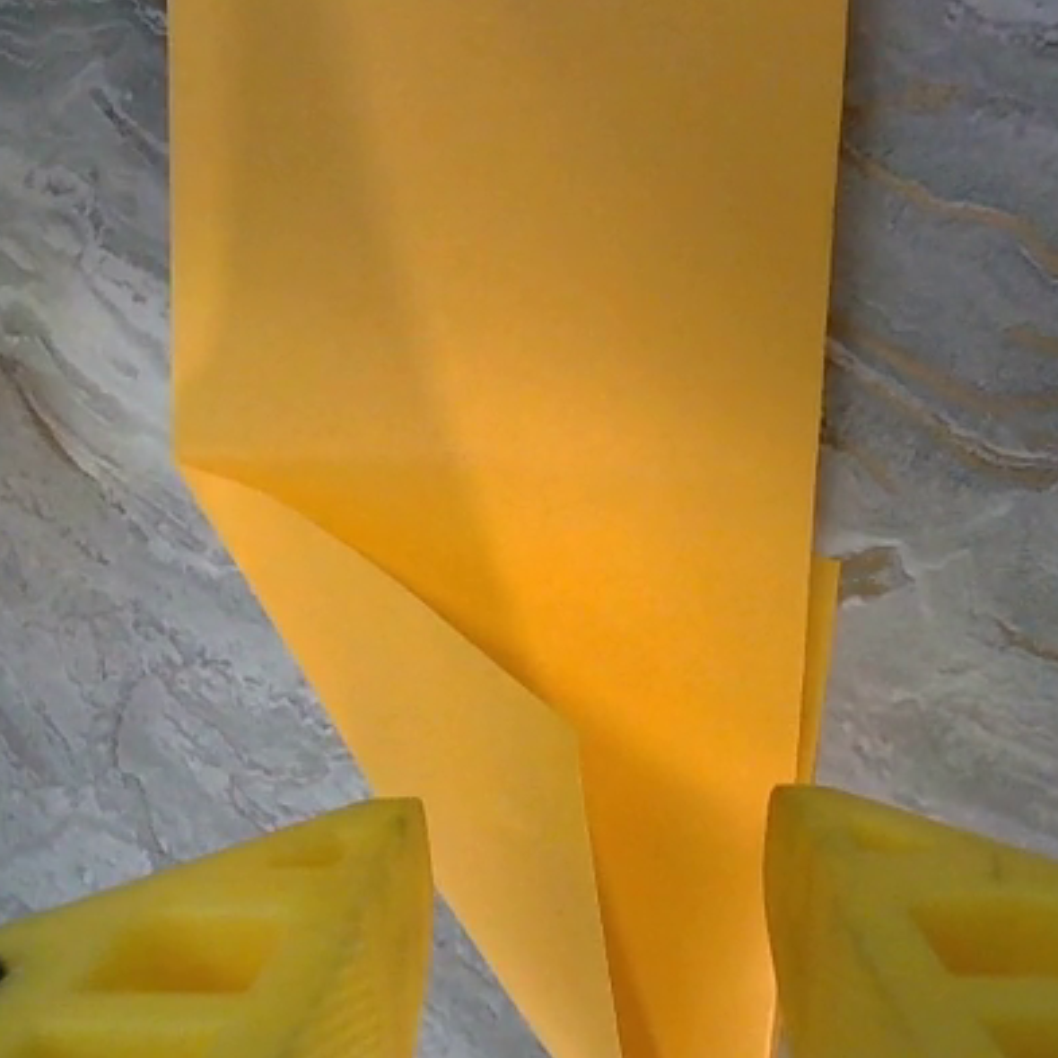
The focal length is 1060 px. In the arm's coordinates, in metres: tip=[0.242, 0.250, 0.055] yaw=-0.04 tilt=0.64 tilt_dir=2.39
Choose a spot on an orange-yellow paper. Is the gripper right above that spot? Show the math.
Orange-yellow paper: pixel (510, 47)
Where the gripper would land: (748, 728)
Gap right in the image ~ -0.026 m
Gap up in the image ~ 0.083 m
Image right, in the arm's axes = (cos(yaw), sin(yaw)) = (cos(-0.04), sin(-0.04)) = (0.999, -0.040)
Image up, in the arm's axes = (-sin(yaw), cos(yaw)) = (0.040, 0.999)
Move = gap right * image right + gap up * image up = -0.026 * (0.999, -0.040) + 0.083 * (0.040, 0.999) = (-0.023, 0.084) m
Goal = tip + move = (0.242, 0.250) + (-0.023, 0.084) = (0.219, 0.334) m
Length of the move = sqrt((-0.023)**2 + 0.084**2) = 0.087 m
Lined up (within 0.02 m)? 0.087 >= 0.02, so no
